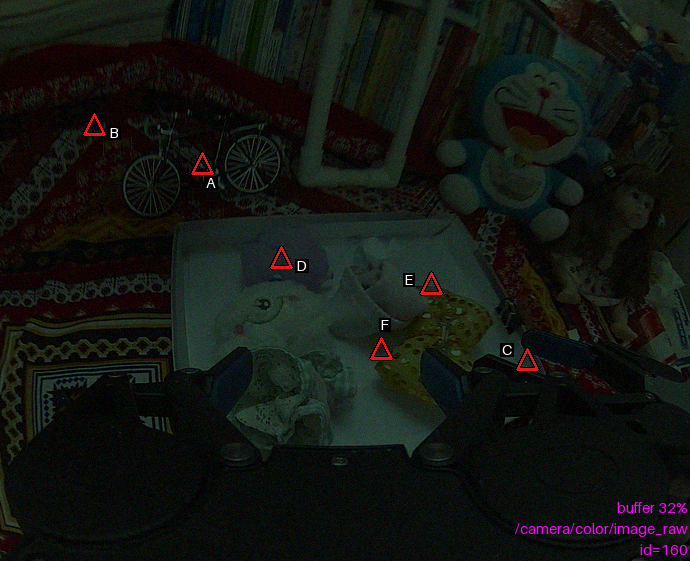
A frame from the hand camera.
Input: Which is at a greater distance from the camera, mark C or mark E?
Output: Mark E.
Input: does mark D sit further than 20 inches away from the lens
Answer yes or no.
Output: No.
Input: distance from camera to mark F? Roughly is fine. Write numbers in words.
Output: Eleven inches.
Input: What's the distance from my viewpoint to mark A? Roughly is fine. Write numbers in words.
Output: Thirteen inches.
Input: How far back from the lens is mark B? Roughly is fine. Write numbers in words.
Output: Nine inches.
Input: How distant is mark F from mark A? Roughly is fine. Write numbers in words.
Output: Ten inches.
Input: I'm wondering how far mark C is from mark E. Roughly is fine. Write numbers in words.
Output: Five inches.
